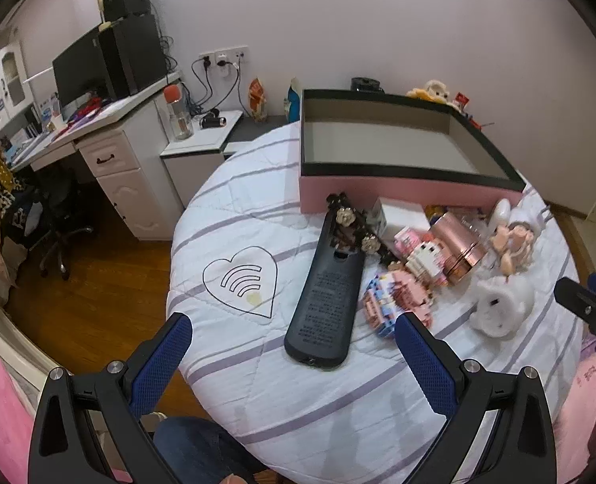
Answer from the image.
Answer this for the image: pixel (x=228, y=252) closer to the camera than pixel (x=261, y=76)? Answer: Yep.
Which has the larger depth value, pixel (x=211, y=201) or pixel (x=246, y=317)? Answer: pixel (x=211, y=201)
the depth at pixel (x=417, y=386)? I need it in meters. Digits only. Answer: 0.136
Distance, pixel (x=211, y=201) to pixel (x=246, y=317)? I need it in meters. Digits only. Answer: 0.142
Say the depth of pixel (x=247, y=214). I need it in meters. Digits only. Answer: 0.242
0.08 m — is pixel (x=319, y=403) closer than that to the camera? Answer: Nope.
